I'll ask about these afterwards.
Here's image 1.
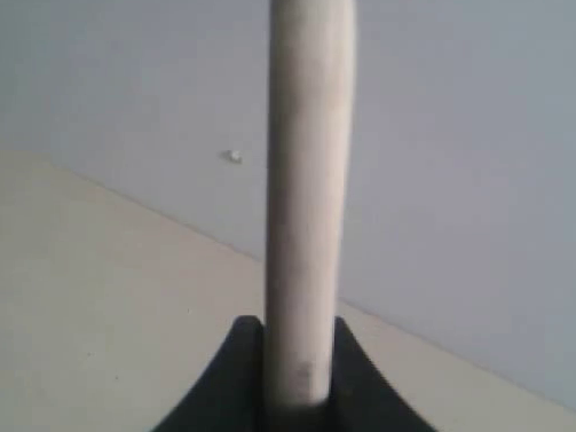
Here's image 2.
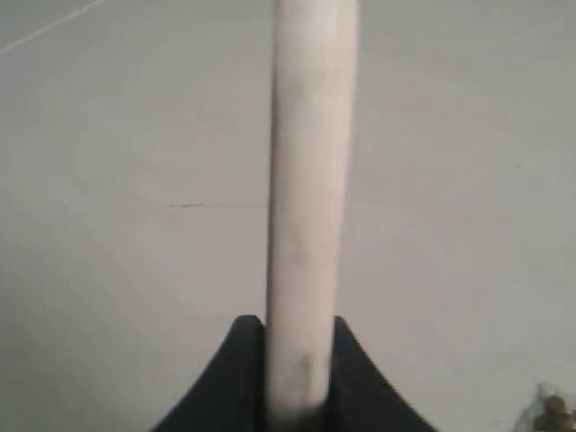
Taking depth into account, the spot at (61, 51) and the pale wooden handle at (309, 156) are 0.527 metres apart.
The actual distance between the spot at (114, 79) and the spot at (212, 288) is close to 0.258 metres.
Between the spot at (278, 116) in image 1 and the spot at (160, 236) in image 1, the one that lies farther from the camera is the spot at (160, 236) in image 1.
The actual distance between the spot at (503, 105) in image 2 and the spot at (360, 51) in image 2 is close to 0.128 metres.
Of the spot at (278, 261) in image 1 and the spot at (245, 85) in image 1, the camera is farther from the spot at (245, 85) in image 1.
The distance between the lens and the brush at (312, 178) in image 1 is 0.078 metres.
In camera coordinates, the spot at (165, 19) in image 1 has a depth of 0.584 metres.
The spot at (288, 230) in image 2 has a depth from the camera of 0.073 metres.
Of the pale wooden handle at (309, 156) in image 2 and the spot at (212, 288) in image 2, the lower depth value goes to the pale wooden handle at (309, 156) in image 2.
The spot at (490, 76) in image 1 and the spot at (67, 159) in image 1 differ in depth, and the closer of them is the spot at (490, 76) in image 1.
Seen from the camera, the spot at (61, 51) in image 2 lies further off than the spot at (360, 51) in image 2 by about 0.077 metres.
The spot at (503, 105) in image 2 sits 0.374 metres from the camera.
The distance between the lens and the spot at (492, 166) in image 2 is 0.332 metres.
